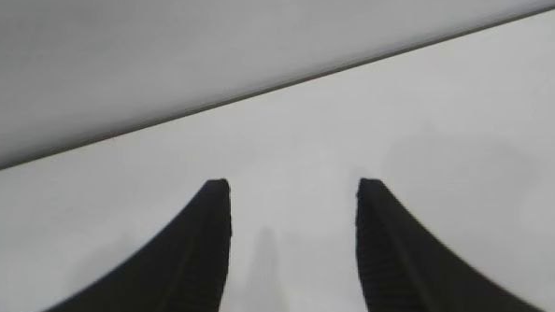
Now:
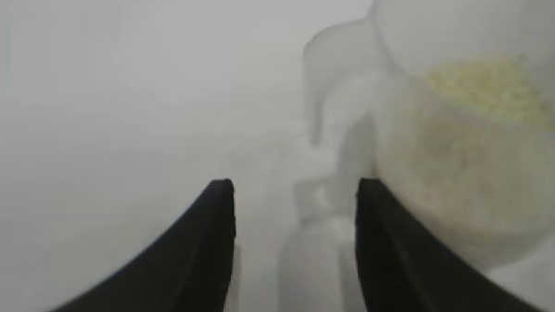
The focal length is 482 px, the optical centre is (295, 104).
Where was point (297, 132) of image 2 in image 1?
out of view
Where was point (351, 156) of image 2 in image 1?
out of view
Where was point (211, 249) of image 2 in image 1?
on the gripper
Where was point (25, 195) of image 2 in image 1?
out of view
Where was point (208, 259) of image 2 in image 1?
on the gripper
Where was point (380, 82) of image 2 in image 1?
out of view
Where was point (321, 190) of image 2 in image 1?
out of view
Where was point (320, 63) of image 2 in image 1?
out of view
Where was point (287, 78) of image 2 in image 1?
out of view
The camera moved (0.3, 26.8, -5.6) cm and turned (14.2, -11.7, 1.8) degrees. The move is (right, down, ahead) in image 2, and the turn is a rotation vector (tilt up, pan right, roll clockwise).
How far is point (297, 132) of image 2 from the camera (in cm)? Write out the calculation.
In image 1: out of view, so can't triangulate
Depth by eye ~ 19.3 cm
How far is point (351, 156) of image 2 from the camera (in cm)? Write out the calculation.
In image 1: out of view, so can't triangulate
Depth by eye ~ 18.4 cm
